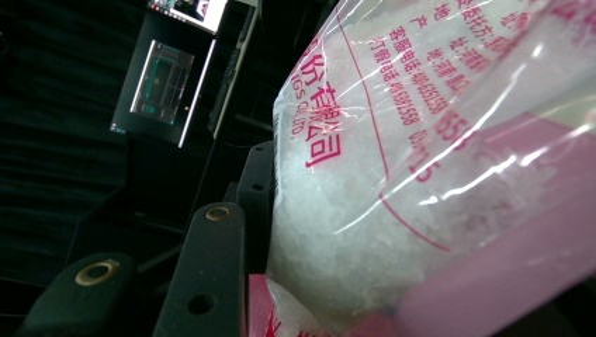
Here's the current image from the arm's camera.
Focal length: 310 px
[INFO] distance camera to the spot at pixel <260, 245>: 0.08 m
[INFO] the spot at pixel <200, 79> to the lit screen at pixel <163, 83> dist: 0.18 m
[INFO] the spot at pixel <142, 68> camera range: 1.55 m
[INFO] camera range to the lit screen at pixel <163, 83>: 1.57 m
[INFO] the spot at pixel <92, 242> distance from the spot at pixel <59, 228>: 0.65 m
